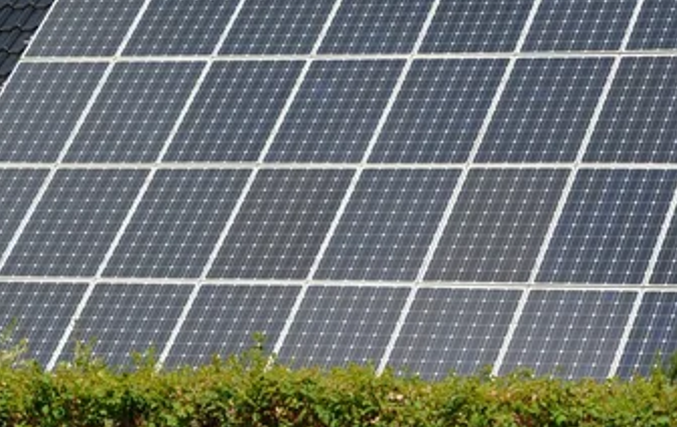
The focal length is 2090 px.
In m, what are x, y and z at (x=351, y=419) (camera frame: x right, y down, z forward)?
(0.08, 1.28, 13.01)

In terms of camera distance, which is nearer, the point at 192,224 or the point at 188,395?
the point at 188,395

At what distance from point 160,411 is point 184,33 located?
7.19 m

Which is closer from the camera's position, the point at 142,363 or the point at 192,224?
the point at 142,363

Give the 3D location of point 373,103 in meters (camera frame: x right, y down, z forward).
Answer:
(0.31, -0.97, 18.48)

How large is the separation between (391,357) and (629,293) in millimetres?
1904

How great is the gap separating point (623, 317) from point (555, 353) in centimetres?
60

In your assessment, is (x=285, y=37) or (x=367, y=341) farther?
(x=285, y=37)

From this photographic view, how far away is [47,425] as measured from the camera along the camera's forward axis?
45.3 ft

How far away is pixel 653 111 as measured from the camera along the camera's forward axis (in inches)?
692

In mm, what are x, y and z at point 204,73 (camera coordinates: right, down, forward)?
(-1247, -1304, 19493)

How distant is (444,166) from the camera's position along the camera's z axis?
1760 cm

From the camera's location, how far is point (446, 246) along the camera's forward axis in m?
16.9

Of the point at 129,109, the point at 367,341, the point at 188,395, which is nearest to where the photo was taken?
the point at 188,395

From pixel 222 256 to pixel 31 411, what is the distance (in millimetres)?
3879

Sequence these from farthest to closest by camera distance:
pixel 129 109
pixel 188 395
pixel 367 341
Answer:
pixel 129 109 > pixel 367 341 > pixel 188 395

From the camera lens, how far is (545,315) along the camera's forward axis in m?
16.2

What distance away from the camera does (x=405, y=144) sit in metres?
17.9

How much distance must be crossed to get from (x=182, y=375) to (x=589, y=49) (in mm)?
6298

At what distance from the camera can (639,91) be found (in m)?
17.8

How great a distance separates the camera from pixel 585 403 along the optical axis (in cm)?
1249

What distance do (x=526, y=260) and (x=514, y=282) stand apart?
0.25 metres

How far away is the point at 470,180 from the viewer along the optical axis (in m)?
17.4
